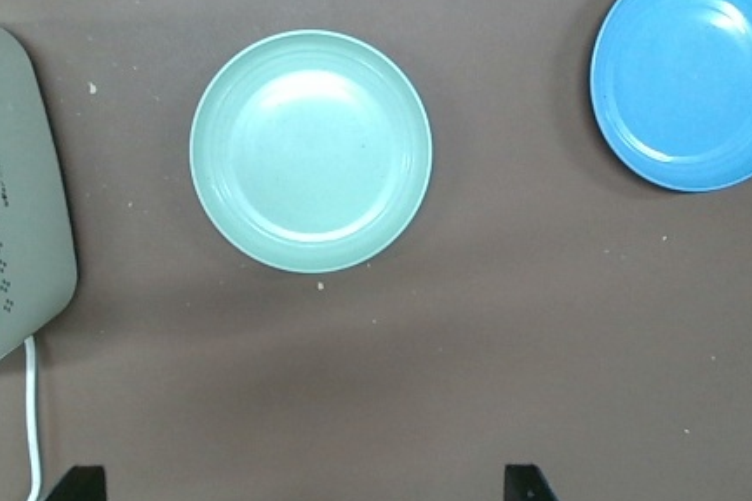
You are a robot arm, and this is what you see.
Operator: If the camera rolled a full turn around its lens axis, which side of the image would the blue plate at (x=705, y=60) be on, right or left?
Robot: right
Operator: To slide the blue plate at (x=705, y=60) away from the centre of the photo, which side of it should I push, left or right?
Robot: left
